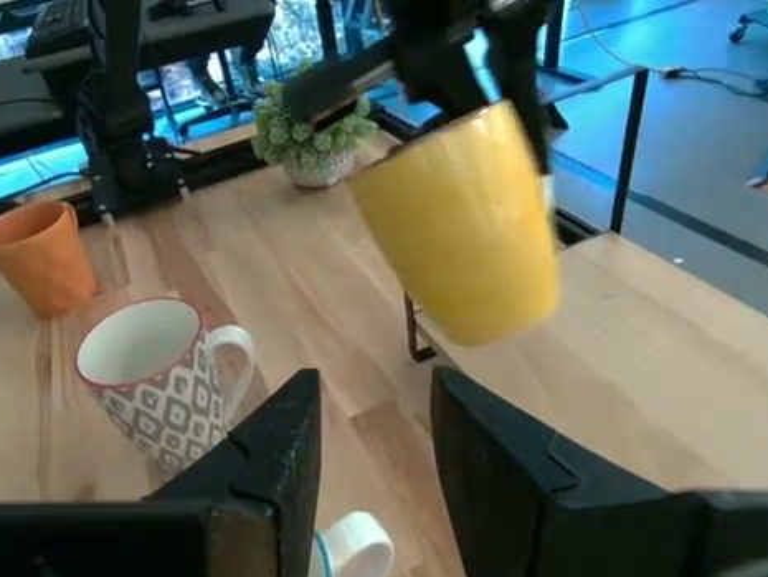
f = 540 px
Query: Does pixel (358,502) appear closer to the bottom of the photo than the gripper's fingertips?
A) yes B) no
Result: A
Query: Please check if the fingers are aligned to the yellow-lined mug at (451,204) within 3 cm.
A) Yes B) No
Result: B
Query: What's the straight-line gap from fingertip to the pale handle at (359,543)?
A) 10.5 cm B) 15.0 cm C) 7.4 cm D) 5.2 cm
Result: B
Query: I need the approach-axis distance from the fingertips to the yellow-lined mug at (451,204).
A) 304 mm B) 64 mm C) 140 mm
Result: C
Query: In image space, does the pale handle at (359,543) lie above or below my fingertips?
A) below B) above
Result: A
